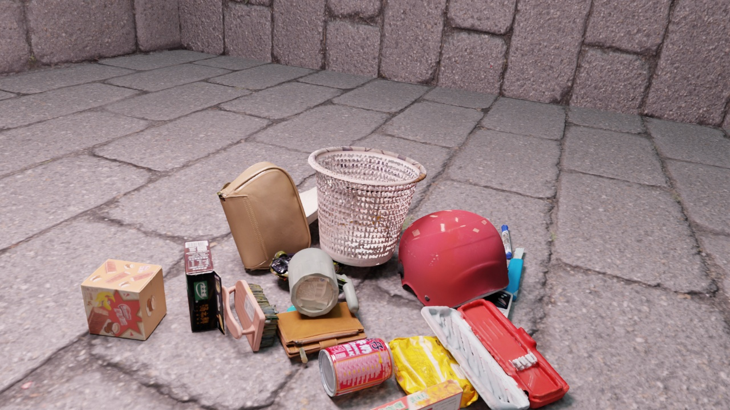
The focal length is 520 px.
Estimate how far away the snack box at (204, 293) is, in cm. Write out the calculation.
Edges: (199, 240), (209, 330)
Actual size across the view ≈ 14.8 cm
Apparent size = √((209 - 199)² + (330 - 240)²) = 91 px
Depth = focal length · actual size / apparent size = 520 · 14.8 / 91 = 84.6 cm
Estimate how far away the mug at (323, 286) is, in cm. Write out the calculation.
Edges: (288, 283), (352, 283)
Actual size across the view ≈ 10.9 cm
Apparent size = 352 - 288 = 64 px
Depth = focal length · actual size / apparent size = 520 · 10.9 / 64 = 88.6 cm
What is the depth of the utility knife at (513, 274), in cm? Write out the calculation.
Edges: (522, 247), (513, 300)
Actual size across the view ≈ 10.9 cm
Apparent size = √((522 - 513)² + (300 - 247)²) = 54 px
Depth = focal length · actual size / apparent size = 520 · 10.9 / 54 = 105.0 cm
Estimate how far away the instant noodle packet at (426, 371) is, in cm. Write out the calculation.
Edges: (414, 336), (461, 407)
Actual size across the view ≈ 12.4 cm
Apparent size = √((461 - 414)² + (407 - 336)²) = 85 px
Depth = focal length · actual size / apparent size = 520 · 12.4 / 85 = 75.9 cm
